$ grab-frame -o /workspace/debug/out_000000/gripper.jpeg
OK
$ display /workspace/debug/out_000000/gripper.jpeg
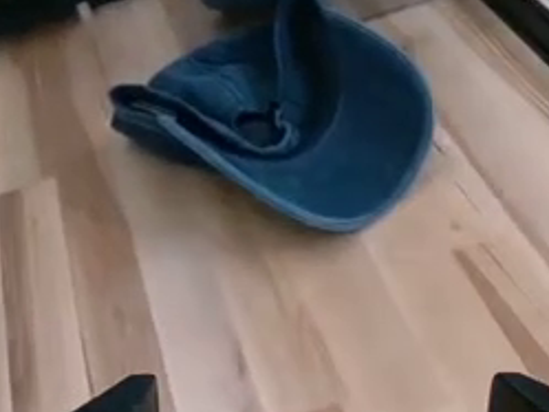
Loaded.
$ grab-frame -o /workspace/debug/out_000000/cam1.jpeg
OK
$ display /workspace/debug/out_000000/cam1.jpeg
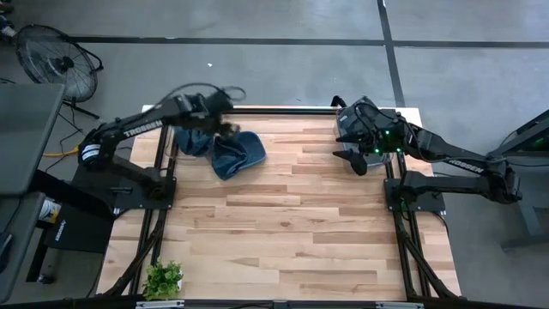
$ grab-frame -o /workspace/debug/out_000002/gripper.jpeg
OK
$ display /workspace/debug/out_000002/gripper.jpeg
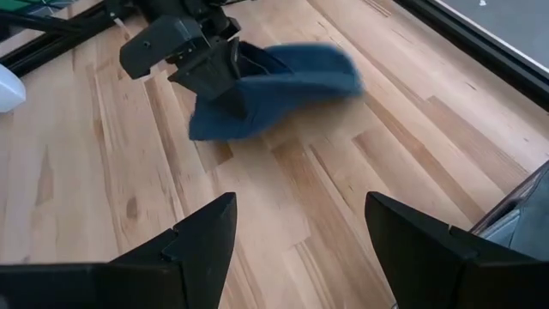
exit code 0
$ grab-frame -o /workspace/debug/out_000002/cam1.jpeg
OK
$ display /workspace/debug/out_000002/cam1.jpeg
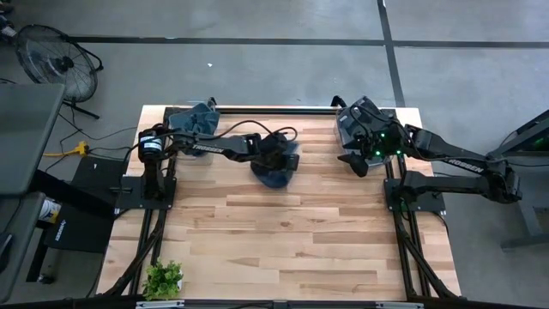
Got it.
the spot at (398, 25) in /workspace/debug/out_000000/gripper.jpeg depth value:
597 millimetres
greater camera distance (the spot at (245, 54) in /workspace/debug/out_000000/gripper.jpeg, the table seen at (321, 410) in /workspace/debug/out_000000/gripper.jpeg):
the spot at (245, 54) in /workspace/debug/out_000000/gripper.jpeg
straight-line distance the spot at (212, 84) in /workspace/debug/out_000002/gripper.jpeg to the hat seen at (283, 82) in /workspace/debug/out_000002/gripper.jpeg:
71 millimetres
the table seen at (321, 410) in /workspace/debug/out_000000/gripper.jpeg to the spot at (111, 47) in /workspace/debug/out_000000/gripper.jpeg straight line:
406 millimetres
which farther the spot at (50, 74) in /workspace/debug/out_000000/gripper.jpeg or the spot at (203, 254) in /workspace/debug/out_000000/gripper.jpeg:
the spot at (50, 74) in /workspace/debug/out_000000/gripper.jpeg
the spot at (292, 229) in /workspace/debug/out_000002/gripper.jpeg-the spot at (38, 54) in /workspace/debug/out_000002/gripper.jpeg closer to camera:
the spot at (292, 229) in /workspace/debug/out_000002/gripper.jpeg
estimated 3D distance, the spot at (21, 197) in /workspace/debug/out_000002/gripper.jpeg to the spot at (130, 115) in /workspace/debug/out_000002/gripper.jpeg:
208 millimetres
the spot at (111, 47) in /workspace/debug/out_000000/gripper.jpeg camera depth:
642 millimetres
